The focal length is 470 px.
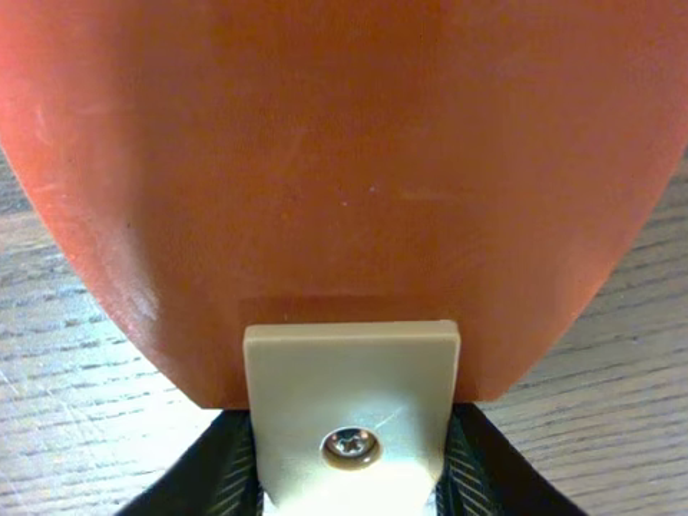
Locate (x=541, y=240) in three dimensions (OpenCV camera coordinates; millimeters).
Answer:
(32, -3, 75)

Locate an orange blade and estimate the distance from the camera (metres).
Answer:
(349,144), 0.065 metres

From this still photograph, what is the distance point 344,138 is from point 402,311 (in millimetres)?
29

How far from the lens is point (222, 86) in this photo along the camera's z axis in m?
0.061

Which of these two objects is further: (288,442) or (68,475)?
(68,475)

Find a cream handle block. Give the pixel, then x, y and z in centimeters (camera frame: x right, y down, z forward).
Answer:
(351, 387), at (0.1, 2.1, 7.5)

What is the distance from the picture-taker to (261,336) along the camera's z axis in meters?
0.072

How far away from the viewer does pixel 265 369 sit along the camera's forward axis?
0.240ft

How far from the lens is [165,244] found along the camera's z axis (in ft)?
0.234

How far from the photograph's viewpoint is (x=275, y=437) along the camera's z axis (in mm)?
79

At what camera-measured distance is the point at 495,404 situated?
99mm

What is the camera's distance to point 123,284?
0.249ft

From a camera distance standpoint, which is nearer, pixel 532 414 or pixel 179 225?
pixel 179 225

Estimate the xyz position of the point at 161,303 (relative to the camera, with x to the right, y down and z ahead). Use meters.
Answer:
(-0.030, 0.007, 0.076)

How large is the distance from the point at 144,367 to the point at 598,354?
9.1 centimetres

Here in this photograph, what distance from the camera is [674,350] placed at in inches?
3.76

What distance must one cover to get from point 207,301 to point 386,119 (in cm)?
4.0

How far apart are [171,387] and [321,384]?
0.036m
